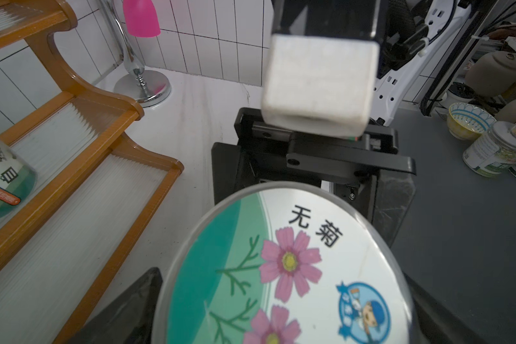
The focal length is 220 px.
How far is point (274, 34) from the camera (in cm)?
6.2
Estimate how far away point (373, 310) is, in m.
0.062
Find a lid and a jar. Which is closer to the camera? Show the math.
Lid: at (304, 258), depth ≈ 6.9 cm
Jar: at (498, 149), depth ≈ 48.3 cm
Comparison: 6.9 < 48.3
Closer to the camera: lid
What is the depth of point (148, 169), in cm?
47.0
